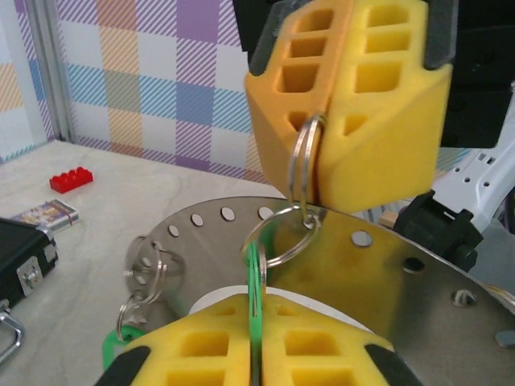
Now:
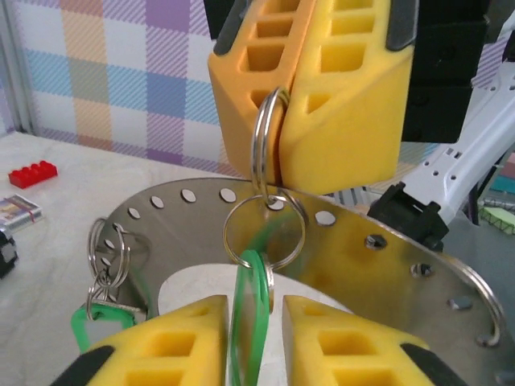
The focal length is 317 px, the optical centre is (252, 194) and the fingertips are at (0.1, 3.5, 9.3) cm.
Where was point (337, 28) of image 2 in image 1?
[372, 46]
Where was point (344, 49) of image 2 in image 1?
[379, 68]
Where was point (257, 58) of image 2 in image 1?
[291, 76]
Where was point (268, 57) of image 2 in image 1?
[302, 75]
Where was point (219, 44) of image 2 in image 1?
[254, 64]
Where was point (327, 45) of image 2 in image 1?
[362, 64]
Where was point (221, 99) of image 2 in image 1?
[258, 119]
